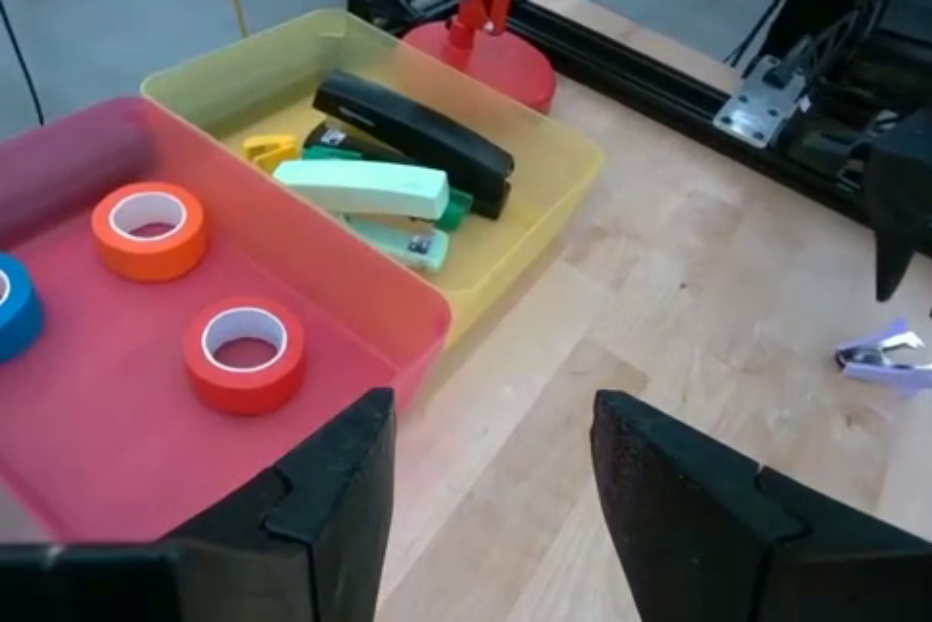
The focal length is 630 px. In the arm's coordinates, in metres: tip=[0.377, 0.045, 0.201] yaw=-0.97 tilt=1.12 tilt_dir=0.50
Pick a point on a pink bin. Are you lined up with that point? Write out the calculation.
Pink bin: pixel (20, 167)
Where the gripper would land if lowered straight down: below the image
Offset right in the image: about -0.215 m
Offset up in the image: about 0.231 m
Image right, in the arm's axes = (cos(yaw), sin(yaw)) = (cos(-0.97), sin(-0.97)) = (0.565, -0.825)
Image up, in the arm's axes = (-sin(yaw), cos(yaw)) = (0.825, 0.565)
Move = offset right * image right + offset up * image up = -0.215 * (0.565, -0.825) + 0.231 * (0.825, 0.565) = (0.069, 0.308) m
New position = tip + move = (0.377, 0.045) + (0.069, 0.308) = (0.446, 0.353) m
Distance to move = sqrt(0.069^2 + 0.308^2) = 0.316 m
Lined up (within 0.02 m)? 0.316 >= 0.02, so no
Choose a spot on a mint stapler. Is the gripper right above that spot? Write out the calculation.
Mint stapler: pixel (359, 188)
Where the gripper would land if lowered straight down: below the image
Offset right in the image: about -0.026 m
Offset up in the image: about 0.248 m
Image right, in the arm's axes = (cos(yaw), sin(yaw)) = (cos(-0.97), sin(-0.97)) = (0.565, -0.825)
Image up, in the arm's axes = (-sin(yaw), cos(yaw)) = (0.825, 0.565)
Move = offset right * image right + offset up * image up = -0.026 * (0.565, -0.825) + 0.248 * (0.825, 0.565) = (0.190, 0.162) m
New position = tip + move = (0.377, 0.045) + (0.190, 0.162) = (0.567, 0.207) m
Distance to move = sqrt(0.190^2 + 0.162^2) = 0.250 m
Lined up (within 0.02 m)? 0.250 >= 0.02, so no
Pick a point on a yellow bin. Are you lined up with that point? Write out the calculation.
Yellow bin: pixel (562, 138)
Where the gripper would land if lowered straight down: below the image
Offset right in the image: about 0.108 m
Offset up in the image: about 0.321 m
Image right, in the arm's axes = (cos(yaw), sin(yaw)) = (cos(-0.97), sin(-0.97)) = (0.565, -0.825)
Image up, in the arm's axes = (-sin(yaw), cos(yaw)) = (0.825, 0.565)
Move = offset right * image right + offset up * image up = 0.108 * (0.565, -0.825) + 0.321 * (0.825, 0.565) = (0.326, 0.092) m
New position = tip + move = (0.377, 0.045) + (0.326, 0.092) = (0.703, 0.137) m
Distance to move = sqrt(0.326^2 + 0.092^2) = 0.339 m
Lined up (within 0.02 m)? 0.339 >= 0.02, so no
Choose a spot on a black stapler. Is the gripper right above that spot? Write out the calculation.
Black stapler: pixel (413, 132)
Where the gripper would land if lowered straight down: below the image
Offset right in the image: about 0.005 m
Offset up in the image: about 0.317 m
Image right, in the arm's axes = (cos(yaw), sin(yaw)) = (cos(-0.97), sin(-0.97)) = (0.565, -0.825)
Image up, in the arm's axes = (-sin(yaw), cos(yaw)) = (0.825, 0.565)
Move = offset right * image right + offset up * image up = 0.005 * (0.565, -0.825) + 0.317 * (0.825, 0.565) = (0.264, 0.175) m
New position = tip + move = (0.377, 0.045) + (0.264, 0.175) = (0.641, 0.220) m
Distance to move = sqrt(0.264^2 + 0.175^2) = 0.317 m
Lined up (within 0.02 m)? 0.317 >= 0.02, so no
